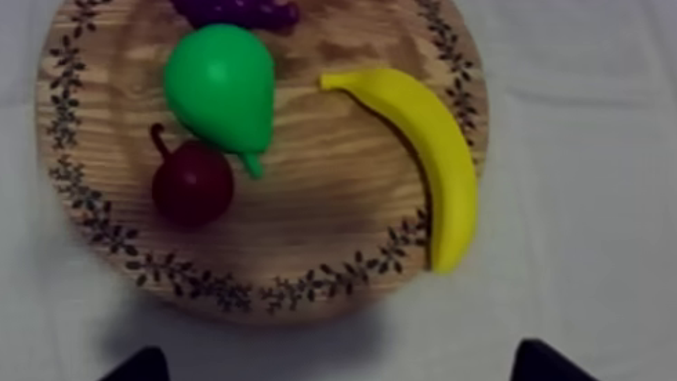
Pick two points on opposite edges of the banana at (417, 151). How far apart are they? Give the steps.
Real size: about 12.5 cm
Edge pixels: (368, 71), (472, 241)
Apparent size = sqrt((472 - 368)^2 + (241 - 71)^2) = 199 px
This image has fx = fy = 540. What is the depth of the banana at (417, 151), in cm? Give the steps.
Depth = focal length * real size / apparent size = 540 * 12.5 / 199 = 33.9 cm
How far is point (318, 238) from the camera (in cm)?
32.8
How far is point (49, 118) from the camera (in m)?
0.277
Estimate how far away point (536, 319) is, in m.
0.380
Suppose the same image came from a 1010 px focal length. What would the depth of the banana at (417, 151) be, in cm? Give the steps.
Depth = focal length * real size / apparent size = 1010 * 12.5 / 199 = 63.4 cm
